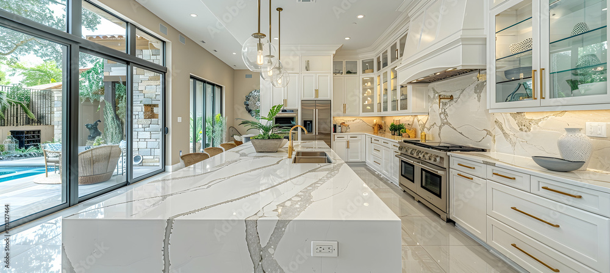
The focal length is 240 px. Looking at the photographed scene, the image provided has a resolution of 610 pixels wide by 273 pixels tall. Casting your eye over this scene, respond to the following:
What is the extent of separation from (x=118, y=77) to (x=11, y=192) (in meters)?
2.07

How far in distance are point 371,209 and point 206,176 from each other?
3.40ft

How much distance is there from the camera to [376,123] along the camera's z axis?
6180 millimetres

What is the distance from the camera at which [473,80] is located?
9.73ft

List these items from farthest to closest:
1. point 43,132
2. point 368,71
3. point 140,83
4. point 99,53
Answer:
1. point 368,71
2. point 140,83
3. point 99,53
4. point 43,132

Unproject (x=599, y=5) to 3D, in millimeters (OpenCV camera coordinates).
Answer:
(1885, -834, 1557)

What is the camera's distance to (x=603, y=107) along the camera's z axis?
4.98 feet

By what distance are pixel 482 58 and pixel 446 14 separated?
28.4 inches

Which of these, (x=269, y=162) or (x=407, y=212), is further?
(x=407, y=212)

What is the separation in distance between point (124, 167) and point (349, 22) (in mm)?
4643

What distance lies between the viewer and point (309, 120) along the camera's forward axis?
5730mm

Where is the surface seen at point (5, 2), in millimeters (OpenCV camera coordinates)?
(-2911, -1300, 2369)

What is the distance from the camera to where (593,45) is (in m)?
1.58

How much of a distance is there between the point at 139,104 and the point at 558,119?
18.8ft

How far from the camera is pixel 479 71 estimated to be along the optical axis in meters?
2.76

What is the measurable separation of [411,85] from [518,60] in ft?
6.74

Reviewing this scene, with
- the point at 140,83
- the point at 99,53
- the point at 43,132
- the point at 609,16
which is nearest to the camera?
the point at 609,16

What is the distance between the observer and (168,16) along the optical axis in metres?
4.57

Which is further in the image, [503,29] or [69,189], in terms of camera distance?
[69,189]

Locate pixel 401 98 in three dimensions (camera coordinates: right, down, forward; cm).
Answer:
(181, -72, 458)

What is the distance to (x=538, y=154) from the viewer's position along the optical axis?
7.27 ft

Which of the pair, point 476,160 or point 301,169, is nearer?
point 301,169

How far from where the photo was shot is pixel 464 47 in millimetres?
2521
